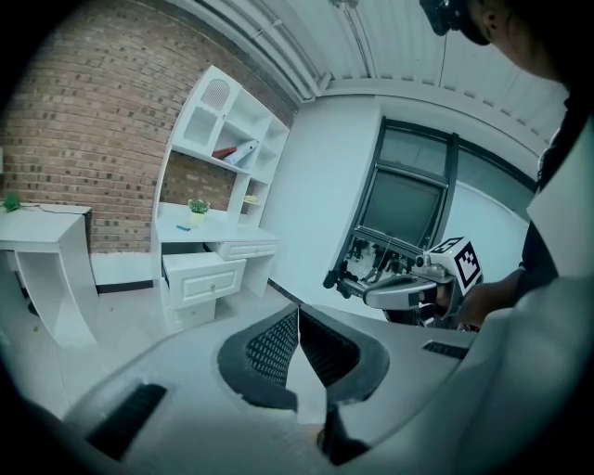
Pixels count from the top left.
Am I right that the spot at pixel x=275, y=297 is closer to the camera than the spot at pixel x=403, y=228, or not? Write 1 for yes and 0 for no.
0
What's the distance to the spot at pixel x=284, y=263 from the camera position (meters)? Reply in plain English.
Close to 1.70 m.
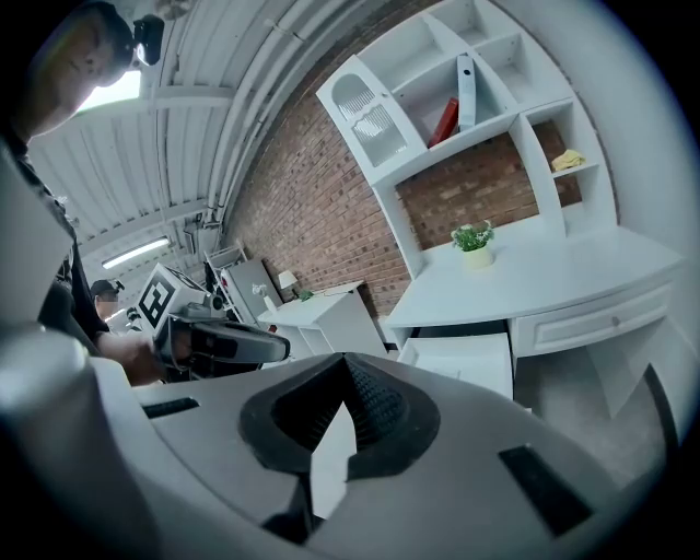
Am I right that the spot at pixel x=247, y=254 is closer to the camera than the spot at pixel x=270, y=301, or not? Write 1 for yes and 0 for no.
0
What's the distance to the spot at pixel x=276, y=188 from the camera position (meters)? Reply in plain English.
Close to 1.61 m.
